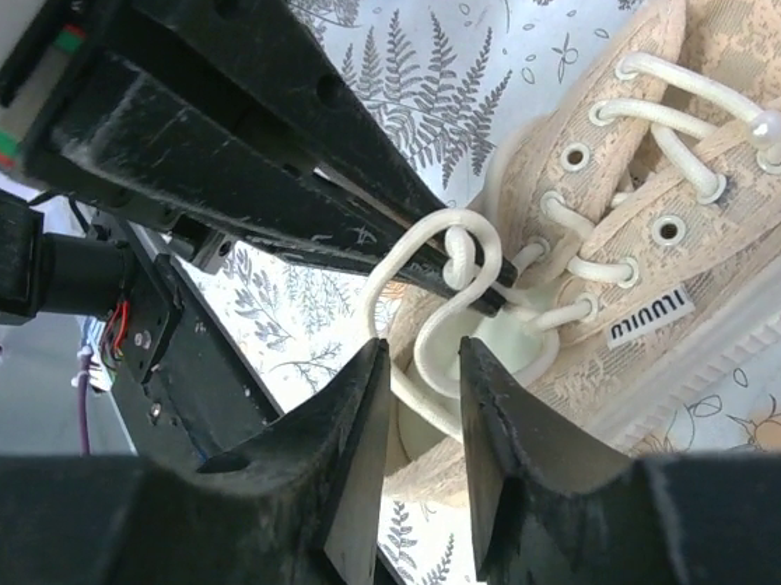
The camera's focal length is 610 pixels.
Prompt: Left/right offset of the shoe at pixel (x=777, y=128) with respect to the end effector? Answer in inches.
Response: right: 3.3

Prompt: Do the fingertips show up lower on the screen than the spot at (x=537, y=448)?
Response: no

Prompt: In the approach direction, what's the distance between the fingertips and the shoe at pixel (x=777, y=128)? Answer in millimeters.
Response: 38

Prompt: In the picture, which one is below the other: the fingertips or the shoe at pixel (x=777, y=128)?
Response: the fingertips

